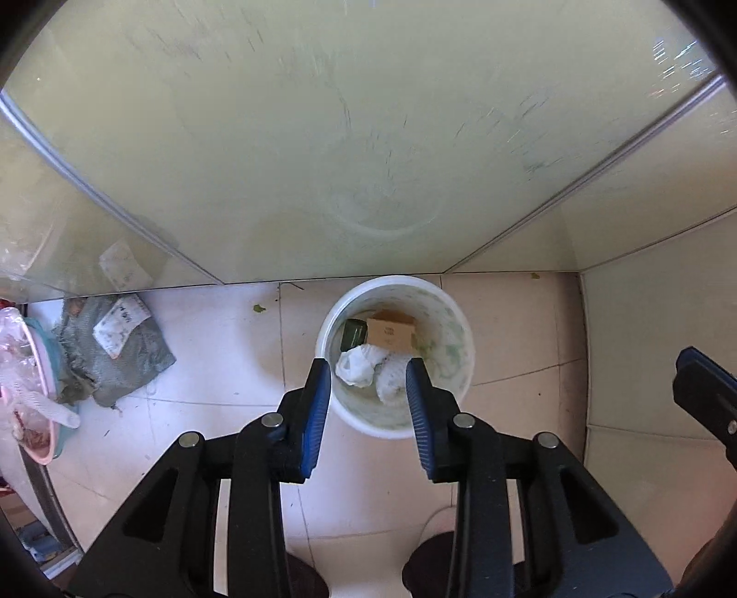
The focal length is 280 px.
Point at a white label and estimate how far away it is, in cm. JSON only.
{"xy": [129, 310], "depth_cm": 33.9}
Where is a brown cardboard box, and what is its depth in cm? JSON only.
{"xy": [390, 329], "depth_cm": 36.2}
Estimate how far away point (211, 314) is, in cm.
39.8
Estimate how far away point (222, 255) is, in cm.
29.5
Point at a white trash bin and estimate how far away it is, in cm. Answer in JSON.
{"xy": [441, 324], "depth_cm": 35.2}
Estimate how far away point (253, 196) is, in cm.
19.3
